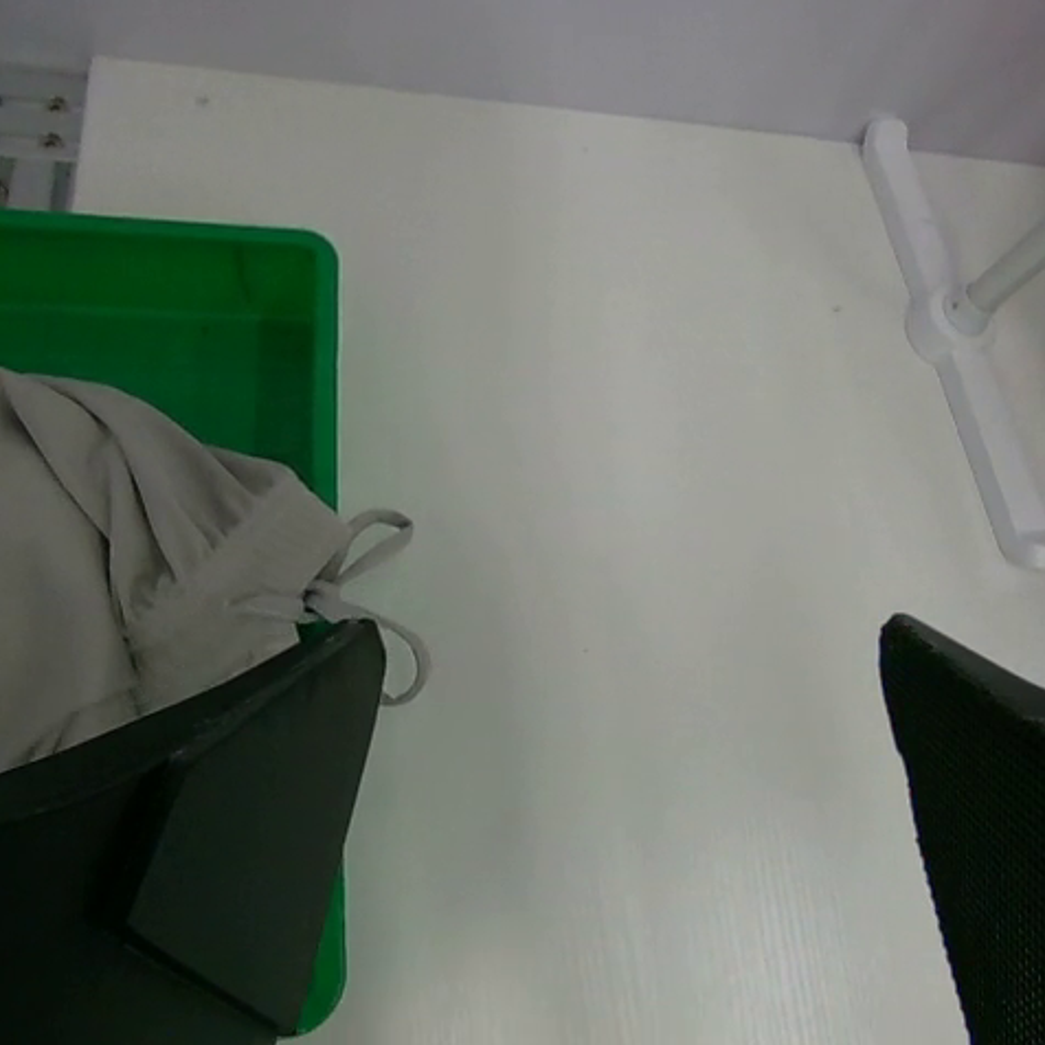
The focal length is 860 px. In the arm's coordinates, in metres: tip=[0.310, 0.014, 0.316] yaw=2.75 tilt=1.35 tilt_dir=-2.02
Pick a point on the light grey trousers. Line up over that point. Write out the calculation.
Light grey trousers: pixel (80, 547)
Where the gripper would land: (477, 845)
Error right in the picture ~ -0.164 m
Error up in the picture ~ 0.087 m
Picture right, in the arm's axes = (cos(yaw), sin(yaw)) = (cos(2.75), sin(2.75)) = (-0.924, 0.382)
Picture up, in the arm's axes = (-sin(yaw), cos(yaw)) = (-0.382, -0.924)
Move = error right * picture right + error up * picture up = -0.164 * (-0.924, 0.382) + 0.087 * (-0.382, -0.924) = (0.118, -0.143) m
Target = tip + move = (0.310, 0.014) + (0.118, -0.143) = (0.428, -0.129) m
Length of the move = sqrt(0.118**2 + (-0.143)**2) = 0.185 m
Already lined up (within 0.02 m)? 0.185 >= 0.02, so no
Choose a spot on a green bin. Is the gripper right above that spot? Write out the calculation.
Green bin: pixel (124, 284)
Where the gripper would land: (477, 845)
Error right in the picture ~ -0.207 m
Error up in the picture ~ 0.263 m
Picture right, in the arm's axes = (cos(yaw), sin(yaw)) = (cos(2.75), sin(2.75)) = (-0.924, 0.382)
Picture up, in the arm's axes = (-sin(yaw), cos(yaw)) = (-0.382, -0.924)
Move = error right * picture right + error up * picture up = -0.207 * (-0.924, 0.382) + 0.263 * (-0.382, -0.924) = (0.091, -0.322) m
Target = tip + move = (0.310, 0.014) + (0.091, -0.322) = (0.401, -0.308) m
Length of the move = sqrt(0.091**2 + (-0.322)**2) = 0.335 m
Lined up (within 0.02 m)? 0.335 >= 0.02, so no
